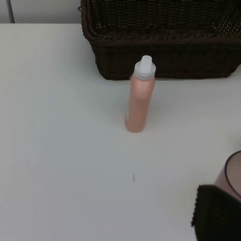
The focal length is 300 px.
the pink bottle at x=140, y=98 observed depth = 411 millimeters.
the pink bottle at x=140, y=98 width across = 29 millimeters.
